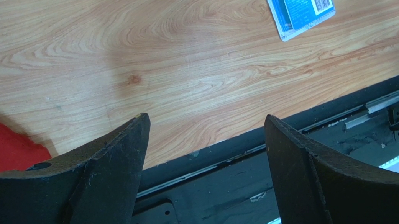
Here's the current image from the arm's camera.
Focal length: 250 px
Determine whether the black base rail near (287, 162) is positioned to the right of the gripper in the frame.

Yes

